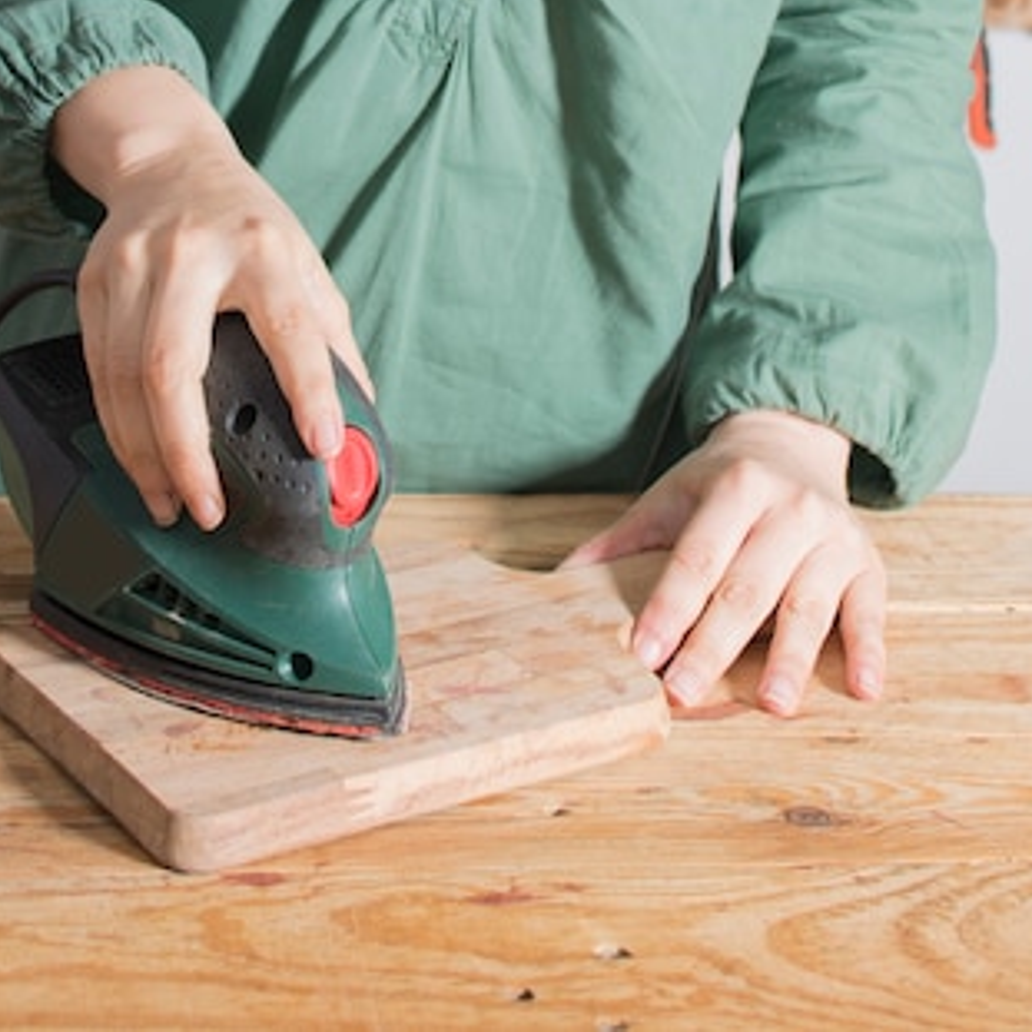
By my estimate, the electric sander at (223, 582) is 111cm from the camera.
